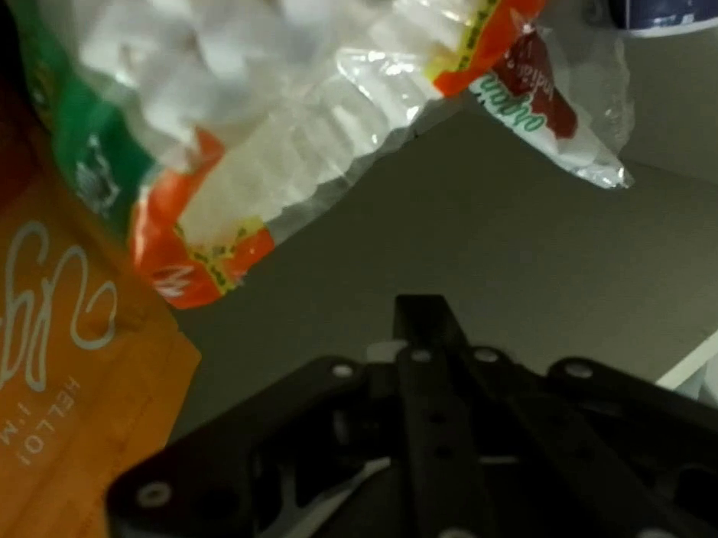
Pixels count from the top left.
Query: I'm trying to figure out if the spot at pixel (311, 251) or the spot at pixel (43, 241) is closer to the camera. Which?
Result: The spot at pixel (43, 241).
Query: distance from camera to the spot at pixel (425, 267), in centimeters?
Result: ~38.5 cm.
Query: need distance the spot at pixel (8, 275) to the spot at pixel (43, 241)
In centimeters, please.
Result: ~1.6 cm.
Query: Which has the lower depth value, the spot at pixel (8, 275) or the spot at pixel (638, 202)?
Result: The spot at pixel (8, 275).
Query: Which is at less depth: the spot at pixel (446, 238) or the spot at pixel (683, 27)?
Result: The spot at pixel (683, 27).
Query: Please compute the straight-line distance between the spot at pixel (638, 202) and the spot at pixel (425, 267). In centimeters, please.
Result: ~14.3 cm.
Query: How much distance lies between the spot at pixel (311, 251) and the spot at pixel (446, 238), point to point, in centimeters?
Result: ~10.3 cm.
